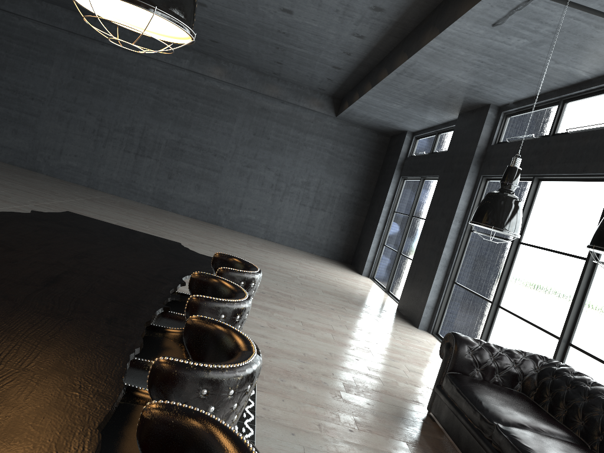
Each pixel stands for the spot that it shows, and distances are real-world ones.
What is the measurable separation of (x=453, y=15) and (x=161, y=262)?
14.3 ft

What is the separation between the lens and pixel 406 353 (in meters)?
6.74

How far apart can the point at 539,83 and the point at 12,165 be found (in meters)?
13.0

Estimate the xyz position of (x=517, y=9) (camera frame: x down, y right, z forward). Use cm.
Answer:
(-199, 202, 490)

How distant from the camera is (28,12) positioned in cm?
1353

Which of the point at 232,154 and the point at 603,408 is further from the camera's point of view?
the point at 232,154

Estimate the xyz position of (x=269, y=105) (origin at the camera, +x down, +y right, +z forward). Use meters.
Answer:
(-3.19, -0.90, 14.37)

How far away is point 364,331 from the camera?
7.25 m

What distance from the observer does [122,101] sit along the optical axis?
46.1 ft

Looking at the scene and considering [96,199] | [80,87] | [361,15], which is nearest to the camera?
[361,15]

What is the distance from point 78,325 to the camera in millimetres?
1814

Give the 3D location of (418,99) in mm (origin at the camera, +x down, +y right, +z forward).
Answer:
(-2217, 2120, 9518)

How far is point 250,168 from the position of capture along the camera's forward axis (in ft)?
47.5

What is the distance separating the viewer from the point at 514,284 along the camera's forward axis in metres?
6.63

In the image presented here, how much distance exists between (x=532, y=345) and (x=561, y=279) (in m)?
0.82

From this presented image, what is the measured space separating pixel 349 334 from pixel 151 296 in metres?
4.69

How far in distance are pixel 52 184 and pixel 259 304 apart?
799 centimetres

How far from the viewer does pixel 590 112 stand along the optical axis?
6.09 m

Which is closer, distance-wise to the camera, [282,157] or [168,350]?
[168,350]

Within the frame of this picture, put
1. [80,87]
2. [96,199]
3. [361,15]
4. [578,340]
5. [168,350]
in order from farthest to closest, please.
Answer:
1. [80,87]
2. [96,199]
3. [361,15]
4. [578,340]
5. [168,350]

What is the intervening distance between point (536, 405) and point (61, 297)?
3.88 metres

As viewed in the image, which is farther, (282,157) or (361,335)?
(282,157)

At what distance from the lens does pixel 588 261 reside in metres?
5.24
